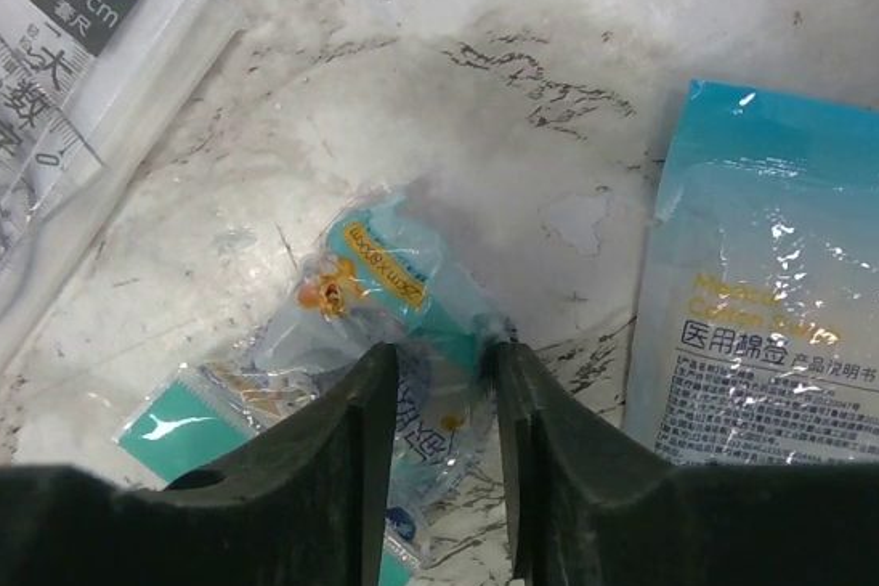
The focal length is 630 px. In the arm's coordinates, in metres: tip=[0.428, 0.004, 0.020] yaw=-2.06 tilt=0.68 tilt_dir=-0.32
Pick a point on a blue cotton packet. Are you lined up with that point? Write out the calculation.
Blue cotton packet: at (826, 288)
Where the gripper would land if lowered straight down: (447, 353)
Error right in the image ≈ 0.082 m
Error up in the image ≈ 0.018 m
Image right, in the arm's axes = (cos(yaw), sin(yaw)) = (cos(-2.06), sin(-2.06)) = (-0.470, -0.883)
Image up, in the arm's axes = (-sin(yaw), cos(yaw)) = (0.883, -0.470)
Move = error right · image right + error up · image up = 0.082 · (-0.470, -0.883) + 0.018 · (0.883, -0.470) = (-0.023, -0.081) m
New position = tip + move = (0.428, 0.004) + (-0.023, -0.081) = (0.405, -0.077) m
Distance to move = √((-0.023)² + (-0.081)²) = 0.084 m
Lined up (within 0.02 m)? 0.084 ≥ 0.02, so no
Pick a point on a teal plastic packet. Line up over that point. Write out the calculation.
Teal plastic packet: at (360, 265)
Where the gripper would land if lowered straight down: (447, 353)
Error right in the image ≈ -0.018 m
Error up in the image ≈ 0.022 m
Image right, in the arm's axes = (cos(yaw), sin(yaw)) = (cos(-2.06), sin(-2.06)) = (-0.470, -0.883)
Image up, in the arm's axes = (-sin(yaw), cos(yaw)) = (0.883, -0.470)
Move = error right · image right + error up · image up = -0.018 · (-0.470, -0.883) + 0.022 · (0.883, -0.470) = (0.028, 0.006) m
New position = tip + move = (0.428, 0.004) + (0.028, 0.006) = (0.456, 0.010) m
Distance to move = √(0.028² + 0.006²) = 0.029 m
Lined up to begin with (within 0.02 m)? 0.029 ≥ 0.02, so no
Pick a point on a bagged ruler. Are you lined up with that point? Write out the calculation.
Bagged ruler: at (53, 58)
Where the gripper would land if lowered straight down: (447, 353)
Error right in the image ≈ -0.092 m
Error up in the image ≈ 0.068 m
Image right, in the arm's axes = (cos(yaw), sin(yaw)) = (cos(-2.06), sin(-2.06)) = (-0.470, -0.883)
Image up, in the arm's axes = (-sin(yaw), cos(yaw)) = (0.883, -0.470)
Move = error right · image right + error up · image up = -0.092 · (-0.470, -0.883) + 0.068 · (0.883, -0.470) = (0.103, 0.049) m
New position = tip + move = (0.428, 0.004) + (0.103, 0.049) = (0.531, 0.053) m
Distance to move = √(0.103² + 0.049²) = 0.114 m
Lined up (within 0.02 m)? 0.114 ≥ 0.02, so no
